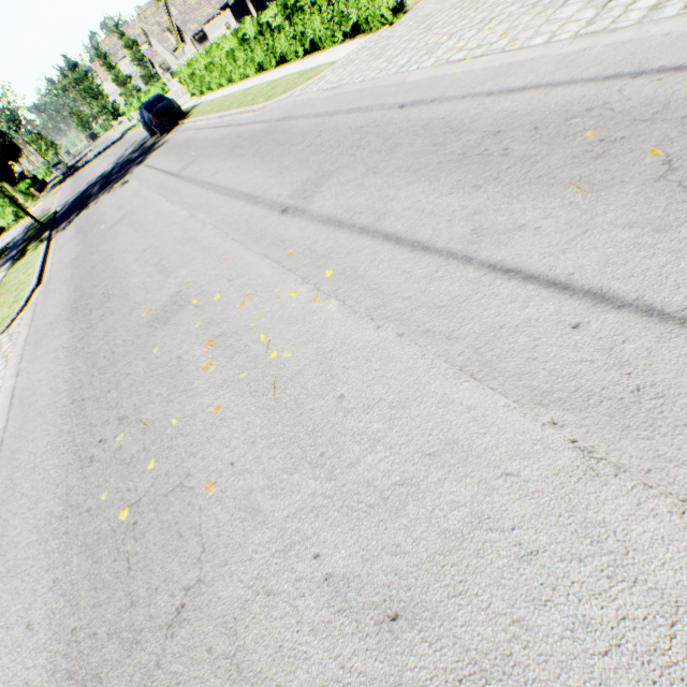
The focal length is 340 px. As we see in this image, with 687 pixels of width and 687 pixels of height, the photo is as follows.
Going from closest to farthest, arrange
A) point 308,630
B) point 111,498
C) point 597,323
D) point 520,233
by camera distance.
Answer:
point 308,630, point 597,323, point 520,233, point 111,498

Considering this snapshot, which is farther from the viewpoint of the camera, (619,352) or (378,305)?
(378,305)

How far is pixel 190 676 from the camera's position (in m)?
1.91

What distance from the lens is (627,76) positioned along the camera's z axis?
340cm

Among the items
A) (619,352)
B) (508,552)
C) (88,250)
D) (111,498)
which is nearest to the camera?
(508,552)

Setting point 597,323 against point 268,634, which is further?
point 597,323

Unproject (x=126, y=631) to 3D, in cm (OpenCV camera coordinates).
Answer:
(-142, 188, 224)

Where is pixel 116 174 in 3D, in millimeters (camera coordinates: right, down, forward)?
(-12640, -9413, 19125)

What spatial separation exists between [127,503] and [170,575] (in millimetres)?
934

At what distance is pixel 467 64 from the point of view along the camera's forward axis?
5488 mm

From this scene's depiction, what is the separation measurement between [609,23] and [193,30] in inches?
1903

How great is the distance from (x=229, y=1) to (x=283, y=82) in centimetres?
2918

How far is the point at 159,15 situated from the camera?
4353cm

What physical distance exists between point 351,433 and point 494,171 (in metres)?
2.98

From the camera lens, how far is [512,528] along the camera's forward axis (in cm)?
166

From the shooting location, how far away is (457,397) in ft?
7.21

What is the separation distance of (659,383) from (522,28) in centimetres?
629

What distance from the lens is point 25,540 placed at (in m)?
3.27

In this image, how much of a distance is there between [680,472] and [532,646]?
0.98 meters

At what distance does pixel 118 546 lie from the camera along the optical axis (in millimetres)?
2707

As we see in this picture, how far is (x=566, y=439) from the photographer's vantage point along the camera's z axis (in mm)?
1791

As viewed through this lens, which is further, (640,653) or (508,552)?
(508,552)

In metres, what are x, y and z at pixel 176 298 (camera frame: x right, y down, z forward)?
(-2.49, -0.67, 5.13)
